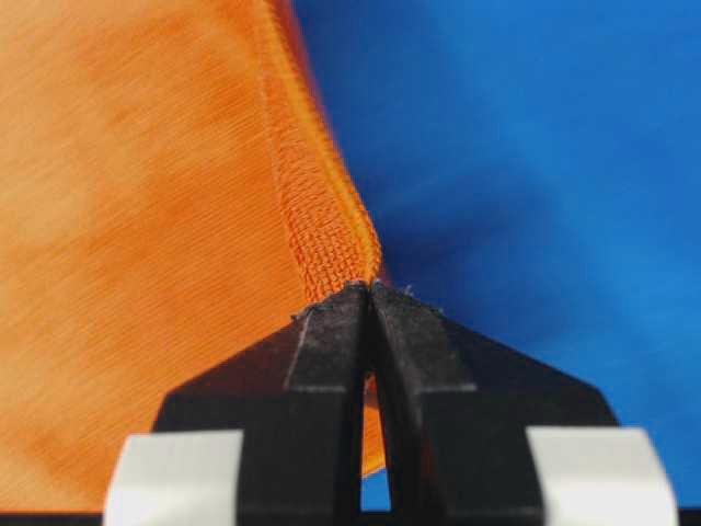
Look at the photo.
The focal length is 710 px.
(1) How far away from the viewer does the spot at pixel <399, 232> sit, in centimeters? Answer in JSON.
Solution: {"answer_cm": 24.2}
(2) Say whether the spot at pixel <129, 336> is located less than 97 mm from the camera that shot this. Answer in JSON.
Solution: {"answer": false}
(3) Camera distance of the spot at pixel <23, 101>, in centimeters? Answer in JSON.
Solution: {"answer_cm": 25.6}
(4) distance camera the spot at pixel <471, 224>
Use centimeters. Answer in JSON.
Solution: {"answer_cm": 24.0}
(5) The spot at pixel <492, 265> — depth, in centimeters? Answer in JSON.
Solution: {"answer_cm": 23.6}
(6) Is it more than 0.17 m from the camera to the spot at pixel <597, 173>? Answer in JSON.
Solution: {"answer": true}
